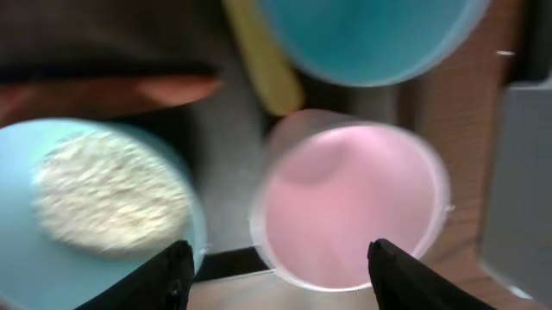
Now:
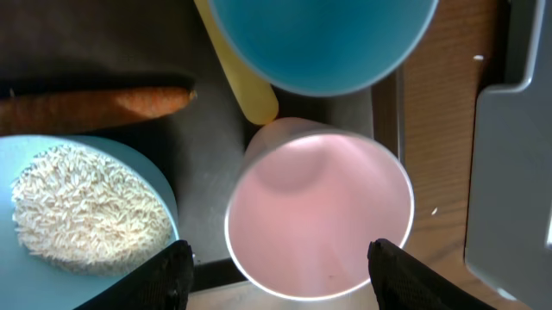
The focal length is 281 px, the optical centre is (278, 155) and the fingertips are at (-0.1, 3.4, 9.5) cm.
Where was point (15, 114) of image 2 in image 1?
[43, 97]
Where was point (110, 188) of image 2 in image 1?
[131, 175]
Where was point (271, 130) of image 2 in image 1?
[295, 121]
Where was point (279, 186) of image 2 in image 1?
[300, 179]
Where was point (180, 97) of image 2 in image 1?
[203, 86]
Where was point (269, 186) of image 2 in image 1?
[291, 179]
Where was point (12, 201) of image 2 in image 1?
[32, 186]
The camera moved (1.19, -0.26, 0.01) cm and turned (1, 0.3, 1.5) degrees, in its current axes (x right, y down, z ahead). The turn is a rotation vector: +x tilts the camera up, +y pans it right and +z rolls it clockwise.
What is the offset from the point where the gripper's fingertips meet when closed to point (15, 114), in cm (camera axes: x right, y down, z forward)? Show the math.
In image 1: (43, 97)
Lens distortion: small
Corrected for the turn = (43, 97) rotated by (-1, -0.3, -1.5) degrees = (40, 108)
Shift in x = 40 − 15 = 25 px
Pixels from centre = 40 − 278 = -238 px
Depth = (focal length × move right − pixels from centre × move ahead) ÷ shift = (281 × 1.19 − (-238) × 0.01) ÷ 25 = (334.39 − (-2.38)) ÷ 25 = 336.77 ÷ 25 = 13.5 cm
Right of the camera ≈ -12.8 cm
Down from the camera ≈ -2.0 cm
From the fingertips = (right, down, depth) − fingertips = (-12.8, -2.0, 13.5) − (-0.1, 3.4, 9.5) = (-12.7, -5.4, 4.0) cm
If I closed now, would that point be between the fingertips? no
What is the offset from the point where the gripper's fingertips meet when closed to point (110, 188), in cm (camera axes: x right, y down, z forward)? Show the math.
In image 1: (131, 175)
Lens distortion: small
Corrected for the turn = (131, 175) rotated by (-1, -0.3, -1.5) degrees = (130, 184)
Shift in x = 130 − 110 = 20 px
Pixels from centre = 130 − 278 = -148 px
Depth = (focal length × move right − pixels from centre × move ahead) ÷ shift = (281 × 1.19 − (-148) × 0.01) ÷ 20 = (334.39 − (-1.48)) ÷ 20 = 335.87 ÷ 20 = 16.8 cm
Right of the camera = (x − centre x) × depth ÷ focal length = (110 − 278) × 16.8 ÷ 281 = -10.0 cm
Down from the camera = (y − centre y) × depth ÷ focal length = (188 − 155) × 16.8 ÷ 281 = 2.0 cm
From the fingertips = (right, down, depth) − fingertips = (-10.0, 2.0, 16.8) − (-0.1, 3.4, 9.5) = (-9.9, -1.4, 7.3) cm
If I closed now, would that point be between the fingertips? no
